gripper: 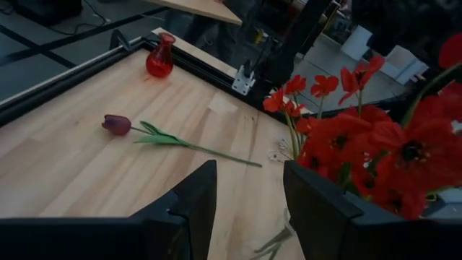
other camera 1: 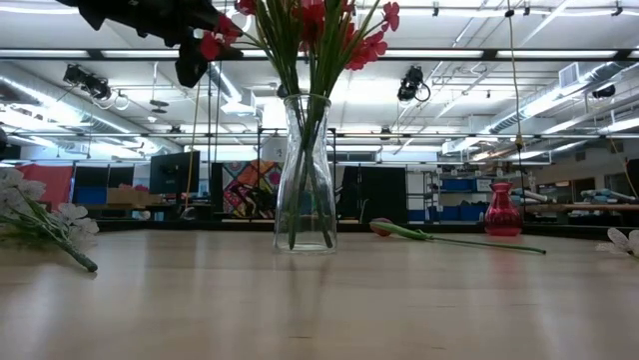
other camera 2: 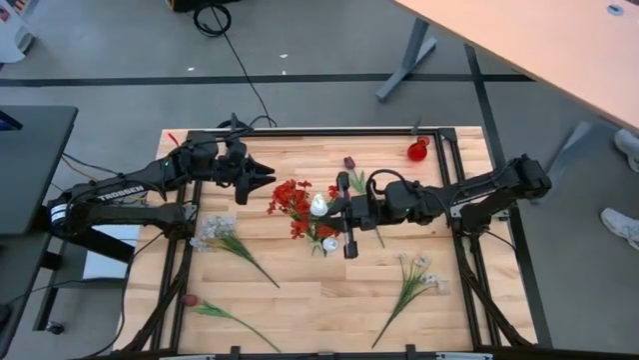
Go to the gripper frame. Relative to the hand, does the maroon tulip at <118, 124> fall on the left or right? left
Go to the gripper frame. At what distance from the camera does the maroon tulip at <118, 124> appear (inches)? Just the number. 16.4
